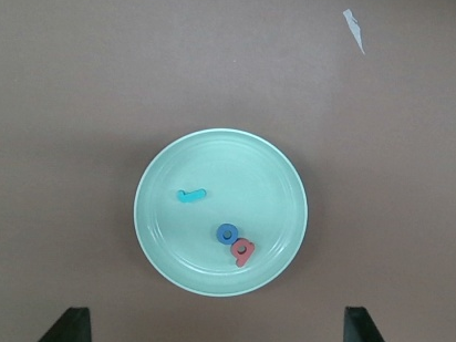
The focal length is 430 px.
Q: how far are the fingertips from the green plate at <254, 187>?
[A] 8.7 cm [B] 17.4 cm [C] 4.4 cm [D] 34.7 cm

D

